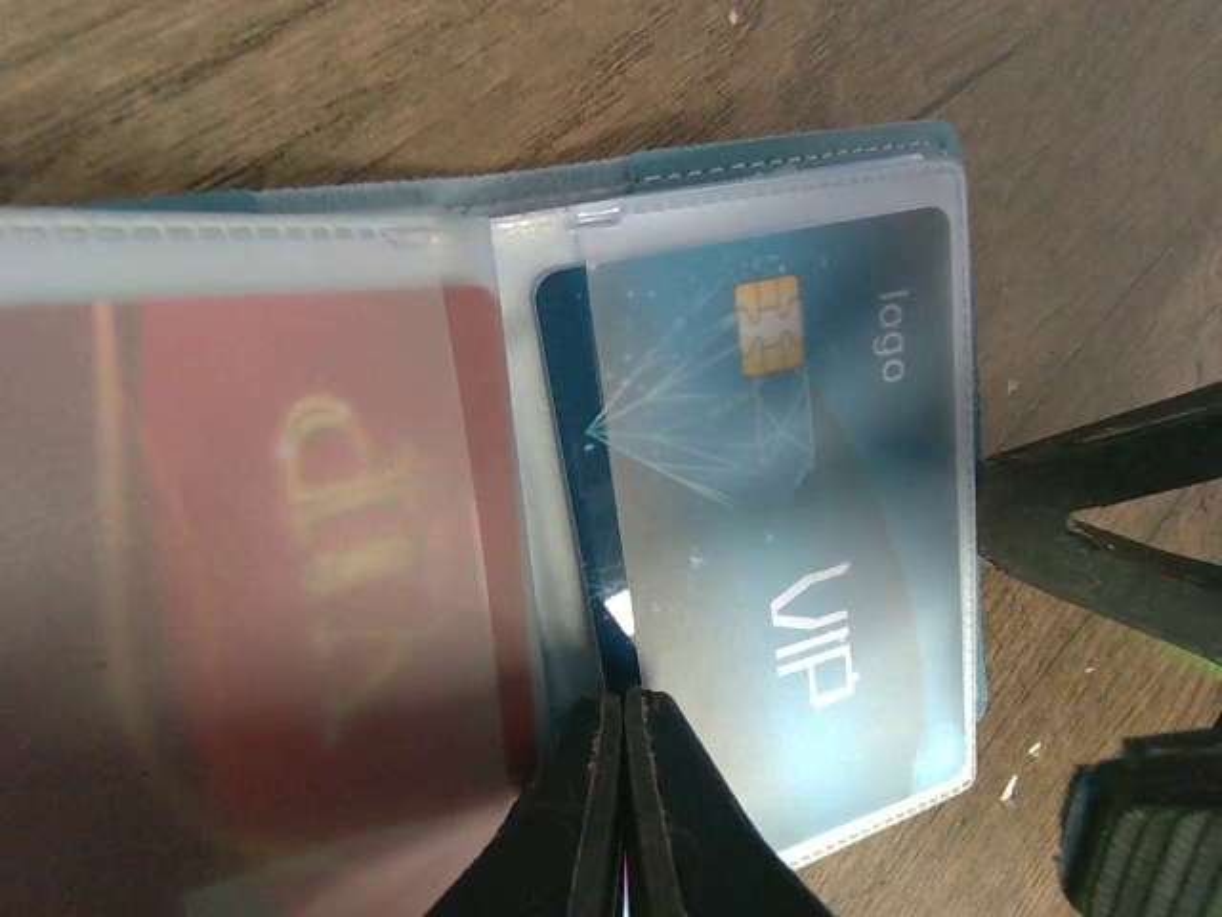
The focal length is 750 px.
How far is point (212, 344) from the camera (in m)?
0.056
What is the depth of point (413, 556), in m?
0.067
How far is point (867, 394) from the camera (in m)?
0.094
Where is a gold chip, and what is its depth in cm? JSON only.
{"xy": [770, 335], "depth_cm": 8.8}
